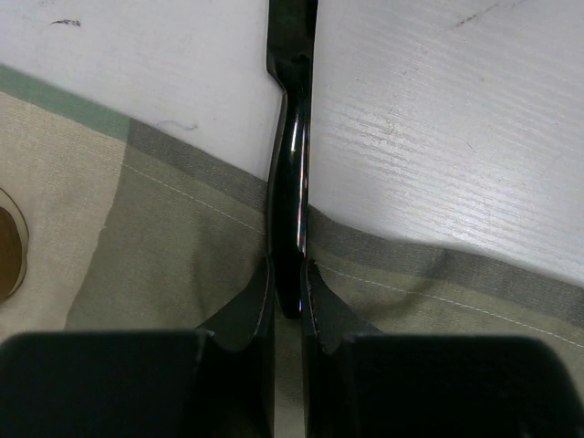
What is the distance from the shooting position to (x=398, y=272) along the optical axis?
146 mm

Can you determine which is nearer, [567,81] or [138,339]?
[138,339]

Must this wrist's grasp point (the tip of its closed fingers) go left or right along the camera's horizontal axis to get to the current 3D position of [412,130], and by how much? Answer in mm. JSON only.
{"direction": "right", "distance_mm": 50}

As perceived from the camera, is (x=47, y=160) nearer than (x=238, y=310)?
No

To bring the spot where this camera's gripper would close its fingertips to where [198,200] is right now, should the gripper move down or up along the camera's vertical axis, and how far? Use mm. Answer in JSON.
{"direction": "up", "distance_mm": 28}

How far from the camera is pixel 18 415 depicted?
0.029 meters

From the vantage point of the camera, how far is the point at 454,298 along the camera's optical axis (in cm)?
14.2

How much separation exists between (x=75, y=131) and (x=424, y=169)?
150 millimetres

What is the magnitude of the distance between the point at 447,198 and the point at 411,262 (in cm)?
3.0

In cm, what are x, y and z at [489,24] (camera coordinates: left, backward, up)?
(-7.5, -13.6, 7.7)

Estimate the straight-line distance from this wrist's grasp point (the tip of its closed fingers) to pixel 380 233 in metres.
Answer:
0.040

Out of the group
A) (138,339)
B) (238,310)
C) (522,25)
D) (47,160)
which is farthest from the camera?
(47,160)

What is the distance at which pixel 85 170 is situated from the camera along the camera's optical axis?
0.156 metres

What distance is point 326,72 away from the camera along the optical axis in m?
0.145

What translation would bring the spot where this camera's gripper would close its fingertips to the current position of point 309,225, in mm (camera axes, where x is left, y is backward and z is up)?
(-8, -2, 17)

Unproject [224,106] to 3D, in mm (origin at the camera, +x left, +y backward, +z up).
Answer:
(30, -151, 50)

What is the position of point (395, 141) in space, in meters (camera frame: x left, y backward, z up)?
(-0.042, -0.146, 0.034)

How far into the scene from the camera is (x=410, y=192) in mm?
148

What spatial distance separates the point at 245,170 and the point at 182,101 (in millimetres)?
40

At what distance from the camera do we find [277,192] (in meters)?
0.144

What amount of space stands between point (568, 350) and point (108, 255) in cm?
19.7

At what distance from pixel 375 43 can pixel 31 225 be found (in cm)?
17.0

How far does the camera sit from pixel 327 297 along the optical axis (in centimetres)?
9.9

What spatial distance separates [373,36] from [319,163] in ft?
0.178

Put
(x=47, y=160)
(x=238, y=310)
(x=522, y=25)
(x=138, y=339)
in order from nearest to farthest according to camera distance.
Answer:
(x=138, y=339)
(x=238, y=310)
(x=522, y=25)
(x=47, y=160)

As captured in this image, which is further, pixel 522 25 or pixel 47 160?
pixel 47 160

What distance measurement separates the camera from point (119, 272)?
160 millimetres
